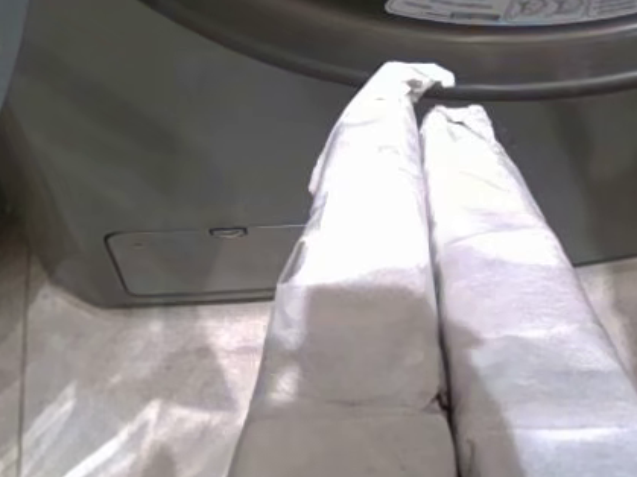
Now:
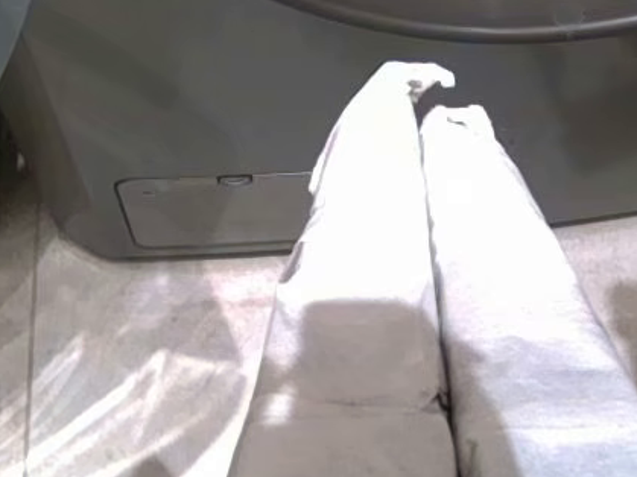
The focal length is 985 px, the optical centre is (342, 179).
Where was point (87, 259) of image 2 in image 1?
[79, 305]
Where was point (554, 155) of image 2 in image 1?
[557, 202]
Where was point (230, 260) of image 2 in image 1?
[225, 306]
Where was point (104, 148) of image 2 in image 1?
[93, 204]
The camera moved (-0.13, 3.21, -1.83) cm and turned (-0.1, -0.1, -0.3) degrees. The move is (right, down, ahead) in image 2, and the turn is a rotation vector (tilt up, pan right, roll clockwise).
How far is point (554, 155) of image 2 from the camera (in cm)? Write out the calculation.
Same point in image 1: (557, 202)
Lens distortion: small
Corrected for the turn = (557, 202) rotated by (0.1, 0.1, 0.3) degrees = (559, 201)
Shift in y = 201 - 155 = 46 px
Pixels from centre = 201 - 179 = 22 px
Depth = (focal length * move down - pixels from centre * move ahead) / shift = (985 * 3.21 - 22 * (-1.83)) / 46 = (3161.85 - (-40.26)) / 46 = 3202.11 / 46 = 69.6 cm
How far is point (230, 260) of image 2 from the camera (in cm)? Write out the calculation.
Same point in image 1: (225, 306)
Lens distortion: small
Corrected for the turn = (225, 306) rotated by (0.1, 0.1, 0.3) degrees = (226, 304)
Shift in y = 304 - 260 = 44 px
Pixels from centre = 304 - 179 = 125 px
Depth = (focal length * move down - pixels from centre * move ahead) / shift = (985 * 3.21 - 125 * (-1.83)) / 44 = (3161.85 - (-228.75)) / 44 = 3390.6 / 44 = 77.1 cm
